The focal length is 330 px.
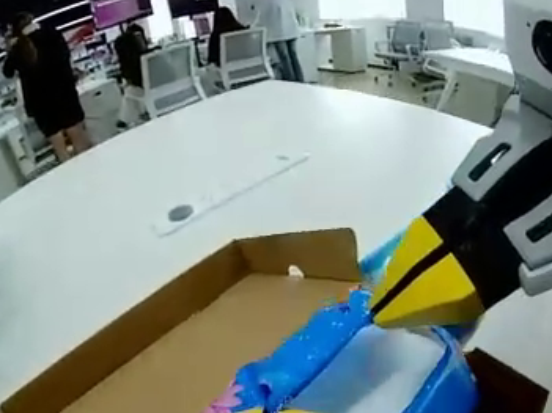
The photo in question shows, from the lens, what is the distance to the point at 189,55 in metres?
2.472

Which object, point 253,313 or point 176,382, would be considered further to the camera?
point 253,313

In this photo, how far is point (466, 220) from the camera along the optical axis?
4.87 inches

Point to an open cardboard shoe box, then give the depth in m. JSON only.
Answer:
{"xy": [96, 393], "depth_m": 0.223}

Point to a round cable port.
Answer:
(180, 214)

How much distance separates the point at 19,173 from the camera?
2.377m

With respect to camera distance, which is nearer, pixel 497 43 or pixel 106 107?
pixel 106 107

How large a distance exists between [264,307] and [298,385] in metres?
0.147

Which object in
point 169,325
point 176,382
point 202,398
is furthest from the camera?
point 169,325

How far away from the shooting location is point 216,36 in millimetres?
2801

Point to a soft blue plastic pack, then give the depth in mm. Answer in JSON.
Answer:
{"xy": [419, 393], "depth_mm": 113}

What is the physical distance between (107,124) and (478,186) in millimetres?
3085

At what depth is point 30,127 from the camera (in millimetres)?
2215

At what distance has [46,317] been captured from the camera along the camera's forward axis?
13.33 inches

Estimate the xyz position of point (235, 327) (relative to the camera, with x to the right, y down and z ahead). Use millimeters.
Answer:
(-33, 95, 250)

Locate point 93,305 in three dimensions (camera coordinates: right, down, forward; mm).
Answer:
(-225, 113, 351)

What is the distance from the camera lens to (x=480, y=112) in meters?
2.480

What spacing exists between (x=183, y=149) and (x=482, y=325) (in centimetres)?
65.2

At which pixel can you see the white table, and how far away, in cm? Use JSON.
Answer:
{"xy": [73, 242], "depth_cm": 47.3}

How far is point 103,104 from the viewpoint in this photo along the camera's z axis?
8.513ft

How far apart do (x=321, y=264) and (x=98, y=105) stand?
2.970 m
